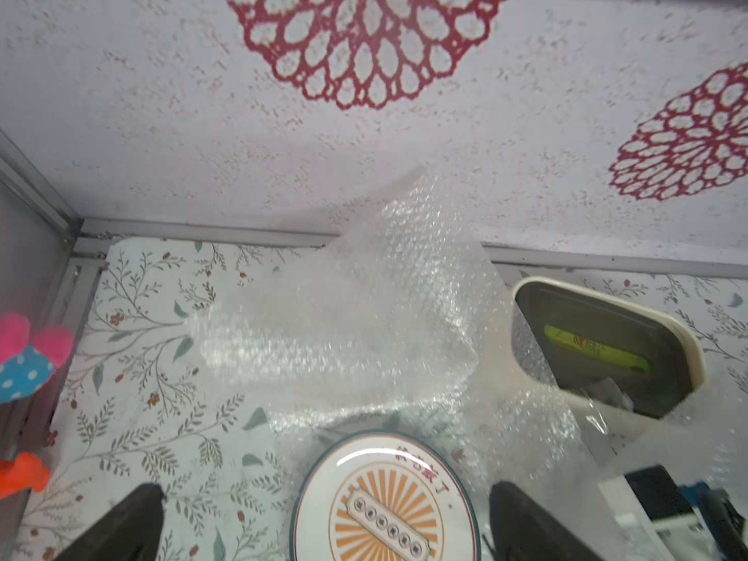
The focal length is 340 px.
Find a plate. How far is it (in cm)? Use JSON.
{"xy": [384, 529], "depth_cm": 33.6}
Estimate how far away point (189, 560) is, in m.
0.326
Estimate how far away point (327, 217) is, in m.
0.439
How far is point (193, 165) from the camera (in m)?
0.373
